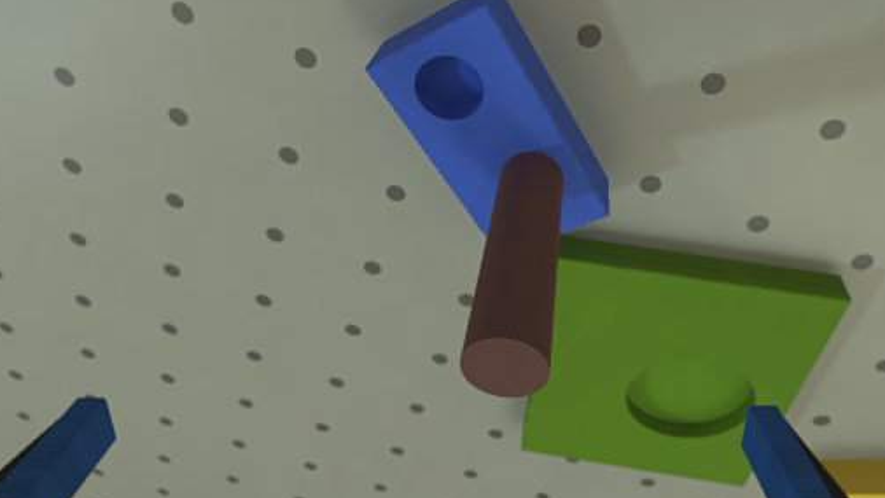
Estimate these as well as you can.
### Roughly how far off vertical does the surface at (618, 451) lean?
90 deg

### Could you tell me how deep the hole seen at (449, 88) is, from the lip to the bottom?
0.9 centimetres

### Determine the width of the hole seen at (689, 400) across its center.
4.8 centimetres

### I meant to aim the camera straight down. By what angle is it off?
42 deg

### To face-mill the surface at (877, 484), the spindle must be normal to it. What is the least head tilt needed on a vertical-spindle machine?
88 deg

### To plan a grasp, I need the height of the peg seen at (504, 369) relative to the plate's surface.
6.9 centimetres

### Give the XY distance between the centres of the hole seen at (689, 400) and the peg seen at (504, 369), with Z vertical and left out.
12.0 centimetres

